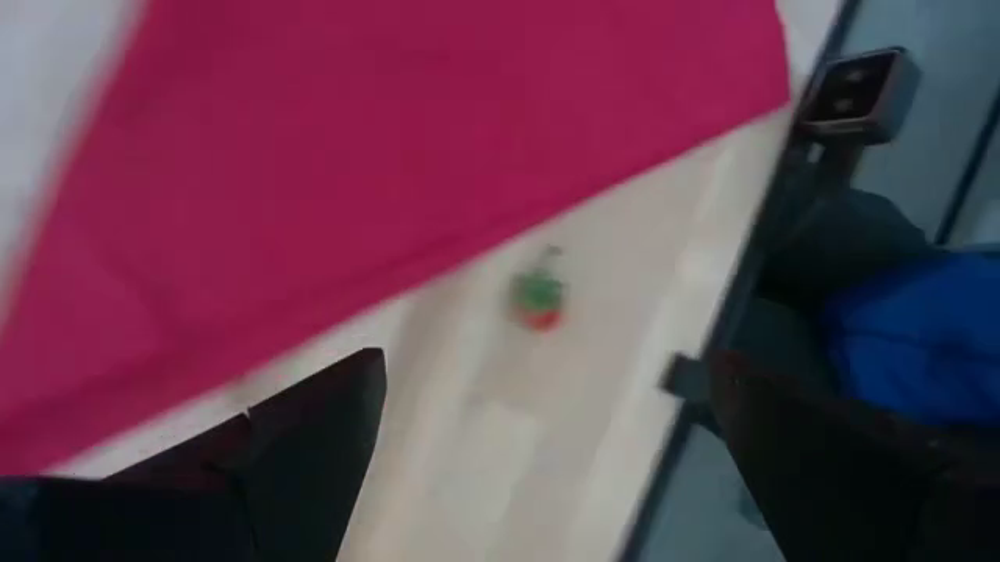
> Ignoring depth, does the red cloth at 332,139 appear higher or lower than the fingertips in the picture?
higher
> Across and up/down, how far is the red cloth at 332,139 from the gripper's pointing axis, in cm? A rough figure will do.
left: 8 cm; up: 4 cm
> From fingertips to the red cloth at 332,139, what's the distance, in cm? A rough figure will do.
16 cm
